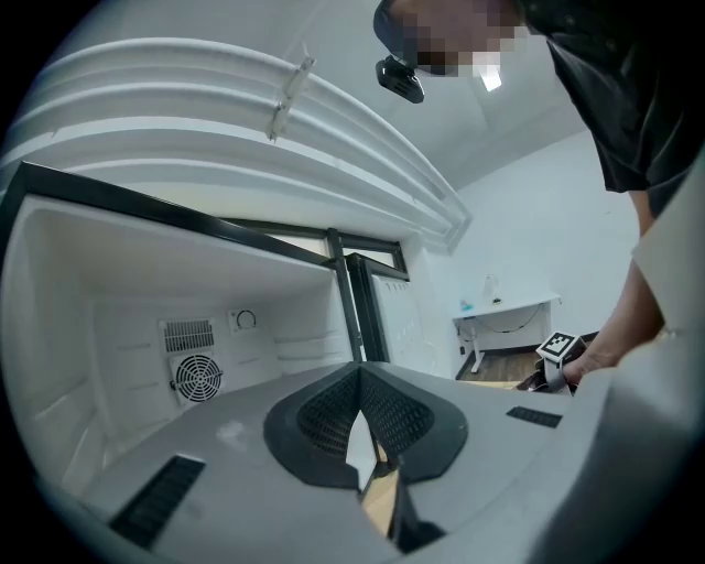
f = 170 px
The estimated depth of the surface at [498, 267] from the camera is 182.8 centimeters.
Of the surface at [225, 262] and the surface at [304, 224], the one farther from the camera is the surface at [304, 224].
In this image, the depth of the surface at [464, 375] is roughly 169.6 centimeters.
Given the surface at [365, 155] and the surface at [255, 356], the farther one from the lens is the surface at [365, 155].
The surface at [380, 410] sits 8.0 centimeters from the camera.
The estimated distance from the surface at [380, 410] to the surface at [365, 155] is 114.9 centimeters.
